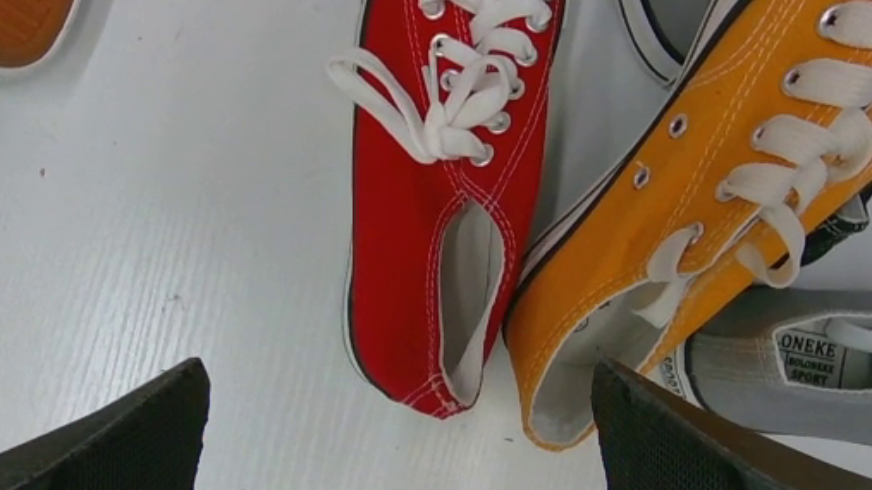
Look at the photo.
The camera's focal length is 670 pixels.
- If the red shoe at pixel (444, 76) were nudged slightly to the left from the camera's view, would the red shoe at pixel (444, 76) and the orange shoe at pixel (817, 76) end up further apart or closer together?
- Further apart.
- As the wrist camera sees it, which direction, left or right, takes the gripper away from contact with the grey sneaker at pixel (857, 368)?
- Left.
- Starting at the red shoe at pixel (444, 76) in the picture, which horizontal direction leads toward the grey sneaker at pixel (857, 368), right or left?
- Right.
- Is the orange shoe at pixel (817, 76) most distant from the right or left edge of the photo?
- Left.
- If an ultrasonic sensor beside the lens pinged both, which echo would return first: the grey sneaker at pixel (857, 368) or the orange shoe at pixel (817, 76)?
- The orange shoe.
